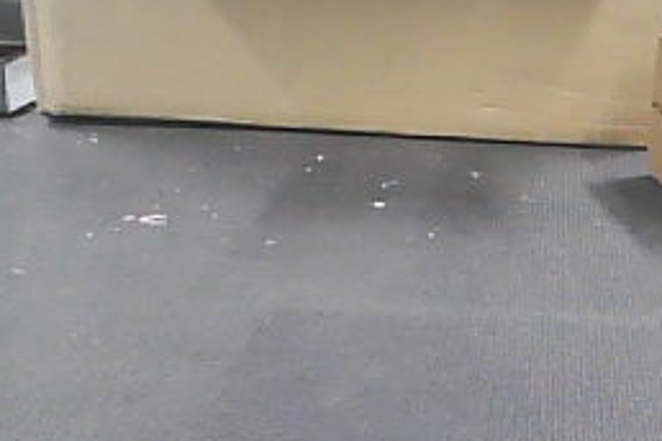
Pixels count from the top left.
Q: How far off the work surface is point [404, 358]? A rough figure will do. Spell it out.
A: Zero centimetres
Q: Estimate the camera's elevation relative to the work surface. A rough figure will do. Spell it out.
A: Twenty centimetres
